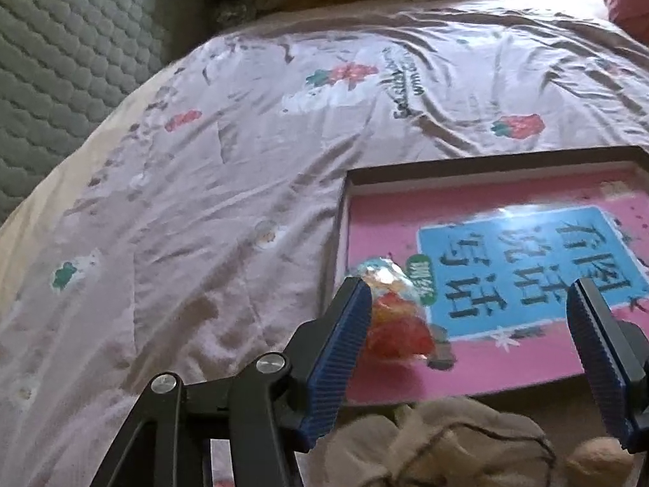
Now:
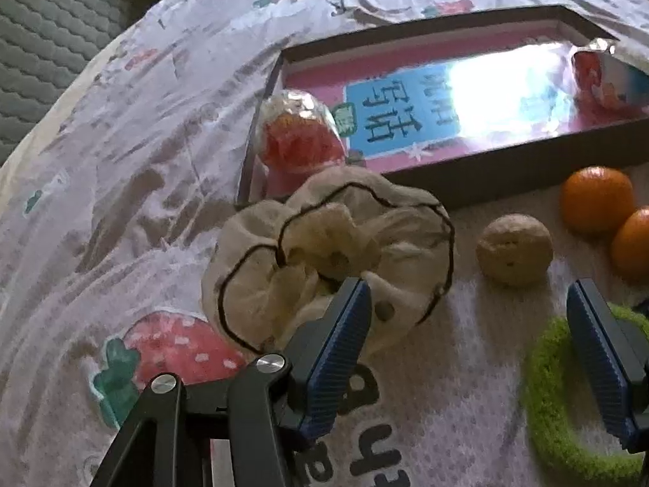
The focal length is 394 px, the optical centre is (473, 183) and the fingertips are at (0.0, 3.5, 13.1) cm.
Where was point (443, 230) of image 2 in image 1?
[543, 455]
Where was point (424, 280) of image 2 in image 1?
out of view
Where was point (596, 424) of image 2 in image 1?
out of view
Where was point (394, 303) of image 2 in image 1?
out of view
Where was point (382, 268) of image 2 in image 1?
out of view
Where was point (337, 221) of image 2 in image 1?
[446, 451]
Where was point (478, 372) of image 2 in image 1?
out of view
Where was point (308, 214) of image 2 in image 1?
[423, 454]
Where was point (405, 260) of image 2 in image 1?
out of view
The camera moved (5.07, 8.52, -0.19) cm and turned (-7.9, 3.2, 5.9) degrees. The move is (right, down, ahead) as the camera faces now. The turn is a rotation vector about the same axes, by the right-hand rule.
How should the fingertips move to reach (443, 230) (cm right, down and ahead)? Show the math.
Same point in image 1: (543, 455)
Lens distortion: too large to triangulate
Depth ≈ 17.3 cm
Right of the camera = (x - centre x) · depth / focal length = (443 - 473) · 17.3 / 394 = -1.3 cm
Down from the camera = (y - centre y) · depth / focal length = (230 - 183) · 17.3 / 394 = 2.1 cm
From the fingertips = (right, down, depth) - fingertips = (-1.3, 2.1, 17.3) - (0.0, 3.5, 13.1) = (-1.3, -1.4, 4.2) cm
Between the fingers? no
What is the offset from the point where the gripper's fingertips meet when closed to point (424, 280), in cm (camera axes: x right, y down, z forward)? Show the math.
Same point in image 1: out of view, so can't triangulate
Depth ≈ 16.1 cm
Right of the camera = (x - centre x) · depth / focal length = (424 - 473) · 16.1 / 394 = -2.0 cm
Down from the camera = (y - centre y) · depth / focal length = (280 - 183) · 16.1 / 394 = 4.0 cm
From the fingertips = (right, down, depth) - fingertips = (-2.0, 4.0, 16.1) - (0.0, 3.5, 13.1) = (-2.0, 0.5, 3.0) cm
Between the fingers? no
